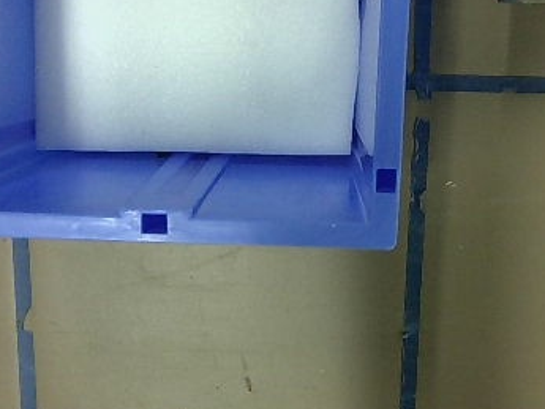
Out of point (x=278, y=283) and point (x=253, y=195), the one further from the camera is point (x=278, y=283).
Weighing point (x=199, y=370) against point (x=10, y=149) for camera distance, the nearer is point (x=10, y=149).
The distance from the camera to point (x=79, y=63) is 39.9 centimetres.
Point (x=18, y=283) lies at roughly 47.0 centimetres from the camera.
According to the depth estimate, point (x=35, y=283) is 46.9 centimetres from the camera.
